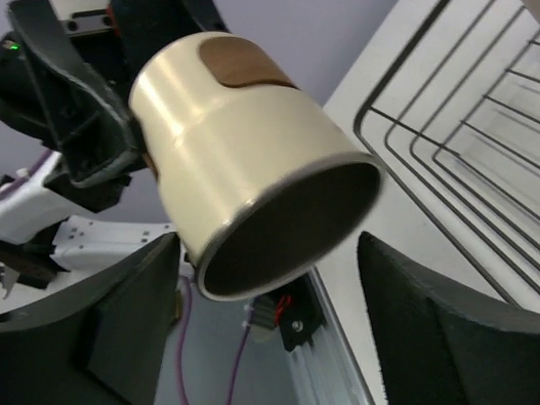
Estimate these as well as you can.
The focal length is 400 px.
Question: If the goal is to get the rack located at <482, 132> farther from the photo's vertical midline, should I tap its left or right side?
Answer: left

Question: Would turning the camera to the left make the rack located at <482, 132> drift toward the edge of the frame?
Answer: yes

